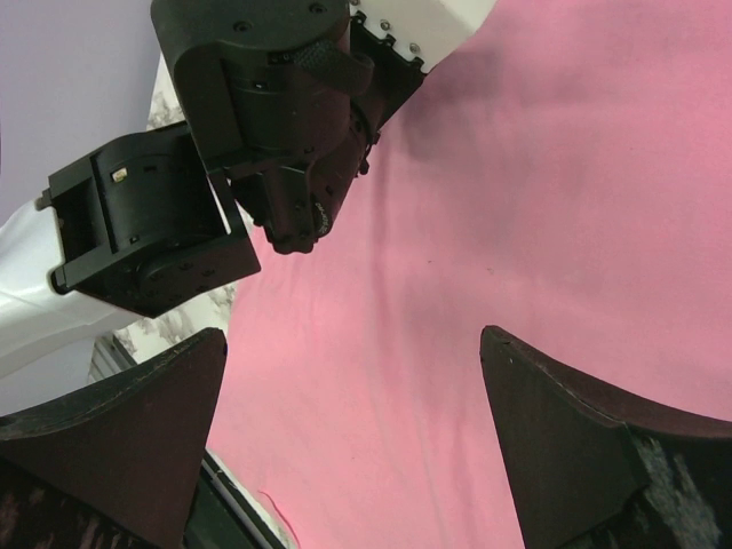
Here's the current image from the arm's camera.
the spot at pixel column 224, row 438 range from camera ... 19.9 inches
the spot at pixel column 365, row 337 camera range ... 14.7 inches
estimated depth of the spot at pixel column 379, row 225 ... 14.5 inches
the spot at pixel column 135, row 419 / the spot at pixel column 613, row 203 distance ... 10.2 inches
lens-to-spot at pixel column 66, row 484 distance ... 2.8 inches
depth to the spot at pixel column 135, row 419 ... 3.6 inches
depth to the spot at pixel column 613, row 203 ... 10.0 inches
